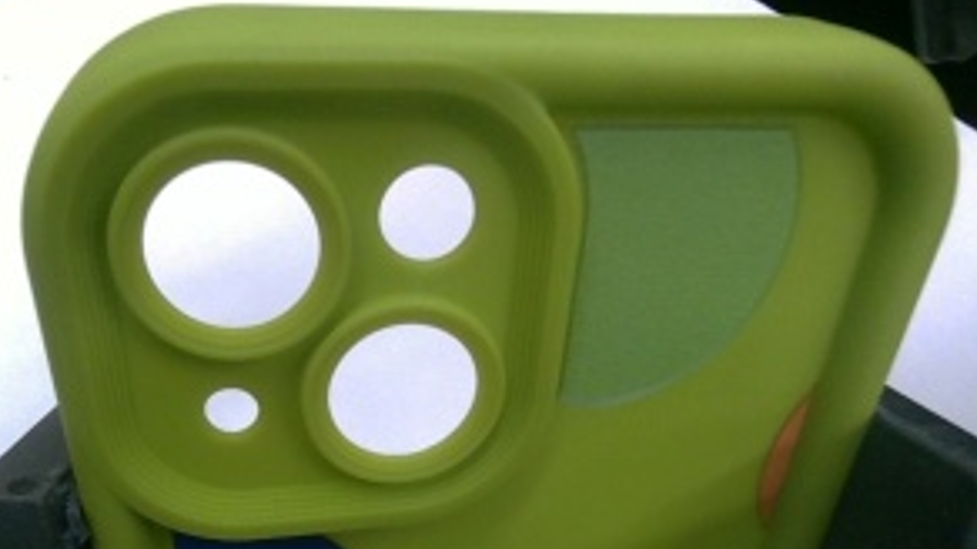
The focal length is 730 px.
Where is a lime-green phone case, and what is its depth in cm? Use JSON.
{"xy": [617, 483], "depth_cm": 6.9}
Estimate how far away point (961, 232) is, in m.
0.326
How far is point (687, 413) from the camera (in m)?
0.067
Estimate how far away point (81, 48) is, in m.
0.295
